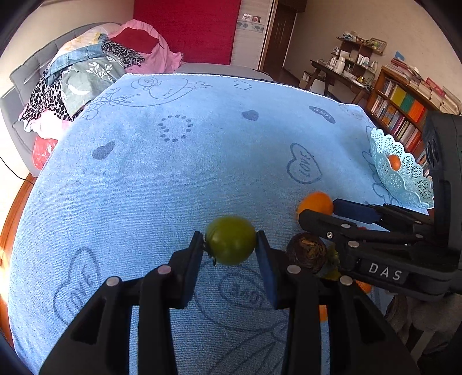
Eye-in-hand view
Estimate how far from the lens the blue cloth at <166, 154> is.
approximately 0.201 meters
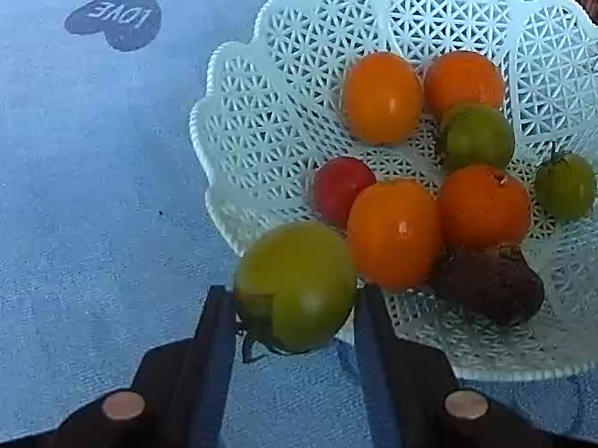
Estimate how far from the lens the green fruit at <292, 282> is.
approximately 0.113 meters
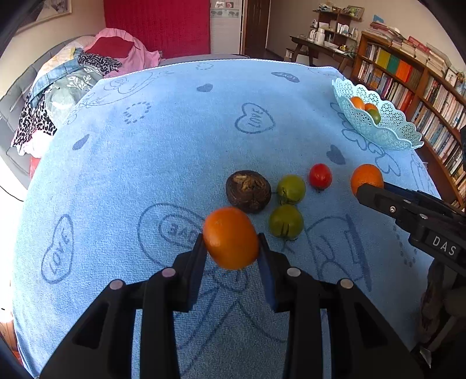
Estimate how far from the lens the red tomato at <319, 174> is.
approximately 0.168 meters
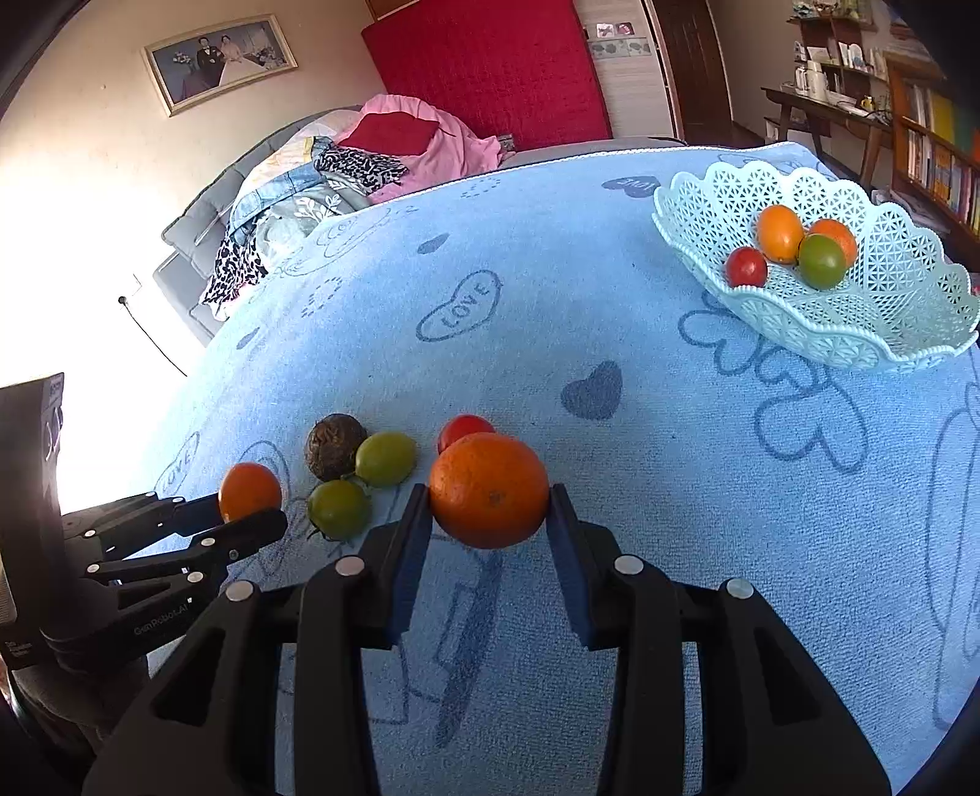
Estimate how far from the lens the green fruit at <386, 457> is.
approximately 0.174 meters
